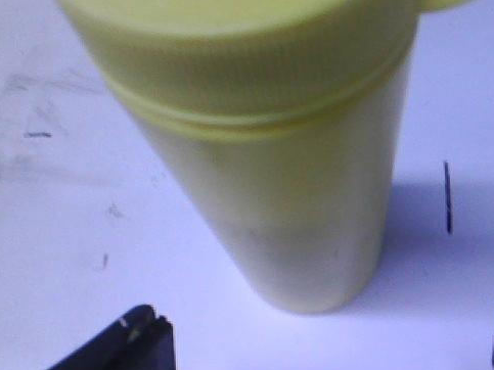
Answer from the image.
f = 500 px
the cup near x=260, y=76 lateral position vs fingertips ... 0.5 inches left.
